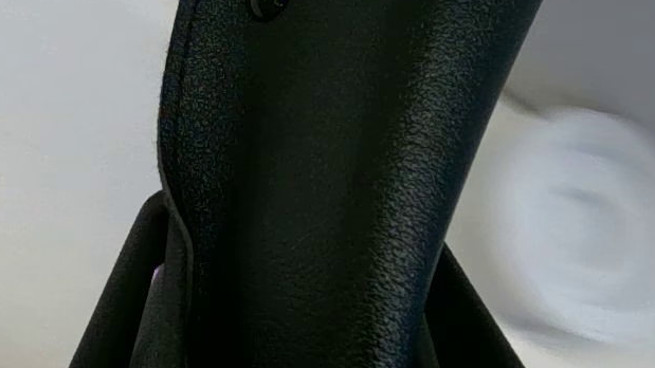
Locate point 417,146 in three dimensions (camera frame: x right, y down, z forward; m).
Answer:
(0.009, -0.004, 0.077)

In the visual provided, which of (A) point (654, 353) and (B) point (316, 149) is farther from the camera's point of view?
(A) point (654, 353)

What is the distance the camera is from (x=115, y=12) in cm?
33.7

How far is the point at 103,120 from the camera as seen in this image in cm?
31.3

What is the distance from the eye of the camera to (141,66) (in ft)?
1.085

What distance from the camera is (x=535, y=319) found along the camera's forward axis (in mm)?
362

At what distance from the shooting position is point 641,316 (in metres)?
0.387

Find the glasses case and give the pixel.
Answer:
[322, 167]

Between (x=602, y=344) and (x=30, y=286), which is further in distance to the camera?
(x=602, y=344)

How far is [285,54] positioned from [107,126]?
0.816 feet

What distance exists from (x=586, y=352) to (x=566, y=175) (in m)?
0.091

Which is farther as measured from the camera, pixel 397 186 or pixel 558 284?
pixel 558 284

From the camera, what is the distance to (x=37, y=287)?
0.907ft

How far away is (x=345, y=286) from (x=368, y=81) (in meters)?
0.023

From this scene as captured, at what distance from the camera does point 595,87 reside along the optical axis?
371 mm

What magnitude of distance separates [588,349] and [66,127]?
283 mm

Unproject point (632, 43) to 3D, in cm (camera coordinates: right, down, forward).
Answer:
(13.5, -6.2, 34.2)

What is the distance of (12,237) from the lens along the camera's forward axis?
27.9 centimetres
